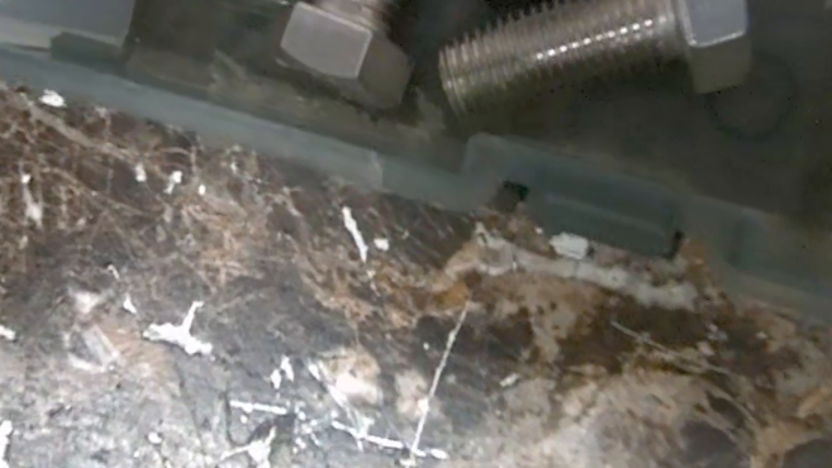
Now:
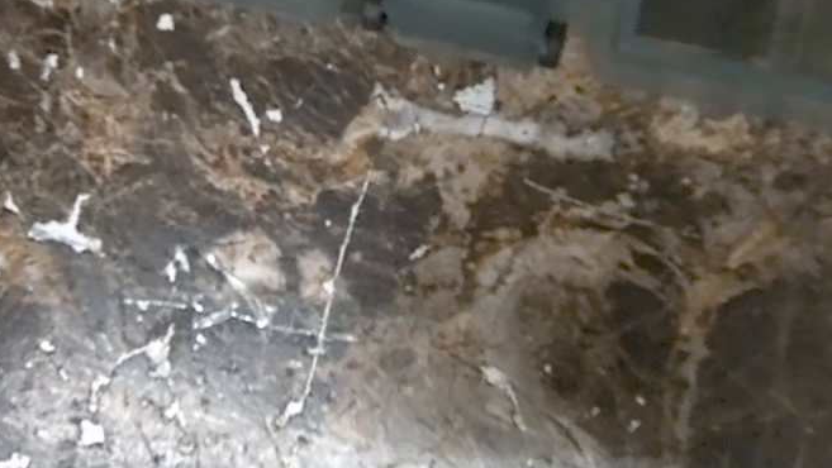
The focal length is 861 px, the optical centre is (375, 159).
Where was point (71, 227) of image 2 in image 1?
[184, 330]
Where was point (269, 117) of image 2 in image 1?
[376, 244]
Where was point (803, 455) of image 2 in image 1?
out of view
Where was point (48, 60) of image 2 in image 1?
[173, 175]
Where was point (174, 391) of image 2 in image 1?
out of view
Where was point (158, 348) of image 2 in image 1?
[260, 448]
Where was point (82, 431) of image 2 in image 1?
out of view
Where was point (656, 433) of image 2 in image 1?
out of view
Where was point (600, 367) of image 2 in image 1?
out of view
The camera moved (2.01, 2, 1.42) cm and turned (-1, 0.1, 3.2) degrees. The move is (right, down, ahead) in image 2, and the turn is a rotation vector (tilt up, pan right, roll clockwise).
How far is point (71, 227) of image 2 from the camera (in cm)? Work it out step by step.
Same point in image 1: (184, 330)
Lens distortion: small, but non-square pixels can throw off triangulation
Depth ≈ 16.3 cm
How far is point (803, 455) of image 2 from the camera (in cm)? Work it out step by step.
Same point in image 1: out of view, so can't triangulate
Depth ≈ 14.3 cm
